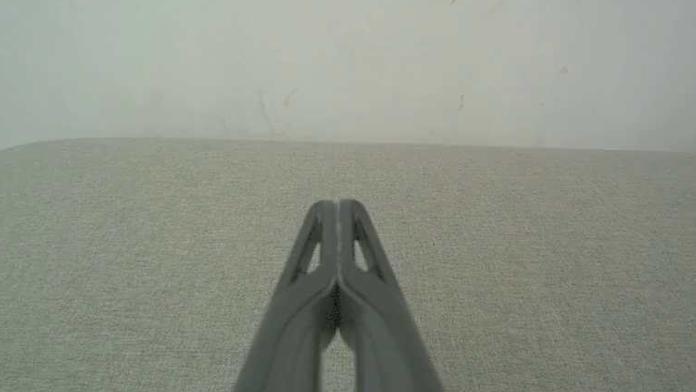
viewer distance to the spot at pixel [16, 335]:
25 centimetres
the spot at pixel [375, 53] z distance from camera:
60 centimetres
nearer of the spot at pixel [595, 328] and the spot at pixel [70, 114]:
the spot at pixel [595, 328]
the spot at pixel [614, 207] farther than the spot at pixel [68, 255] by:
6 centimetres
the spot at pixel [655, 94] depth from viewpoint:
62 centimetres
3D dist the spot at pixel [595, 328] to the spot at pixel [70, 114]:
71 centimetres
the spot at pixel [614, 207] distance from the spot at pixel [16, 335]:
43 centimetres
